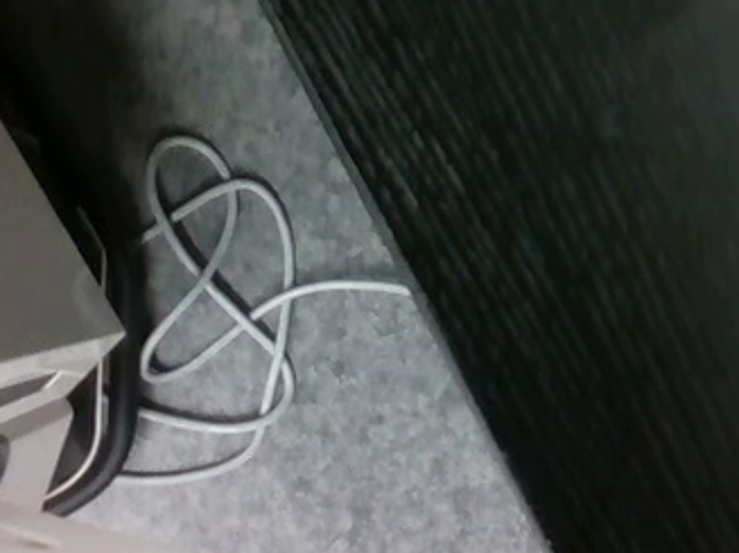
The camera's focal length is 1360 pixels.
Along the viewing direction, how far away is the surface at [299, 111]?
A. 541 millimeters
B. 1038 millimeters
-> B
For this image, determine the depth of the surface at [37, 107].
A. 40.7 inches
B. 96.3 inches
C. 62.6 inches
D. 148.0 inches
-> A
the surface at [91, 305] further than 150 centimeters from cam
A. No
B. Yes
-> A
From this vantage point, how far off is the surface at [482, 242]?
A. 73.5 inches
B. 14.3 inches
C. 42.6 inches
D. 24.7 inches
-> B
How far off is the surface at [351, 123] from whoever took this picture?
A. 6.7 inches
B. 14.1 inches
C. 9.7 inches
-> B
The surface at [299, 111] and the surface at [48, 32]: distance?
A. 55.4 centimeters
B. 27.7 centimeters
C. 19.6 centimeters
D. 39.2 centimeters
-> C
